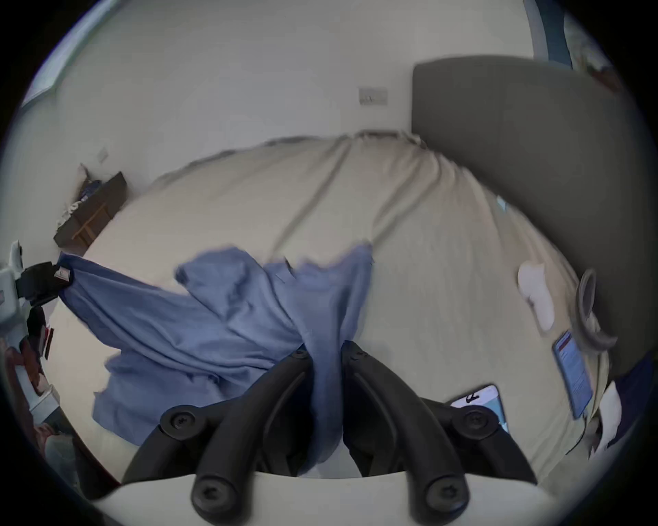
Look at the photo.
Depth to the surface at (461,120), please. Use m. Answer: About 0.535 m.
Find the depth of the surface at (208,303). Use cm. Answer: Approximately 21.5 cm.
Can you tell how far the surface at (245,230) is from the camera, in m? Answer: The camera is 0.388 m from the surface at (245,230).
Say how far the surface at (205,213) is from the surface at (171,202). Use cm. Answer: Straight line: 31.8 cm.
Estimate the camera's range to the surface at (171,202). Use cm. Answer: Around 58.9 cm.
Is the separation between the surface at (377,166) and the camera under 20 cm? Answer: No
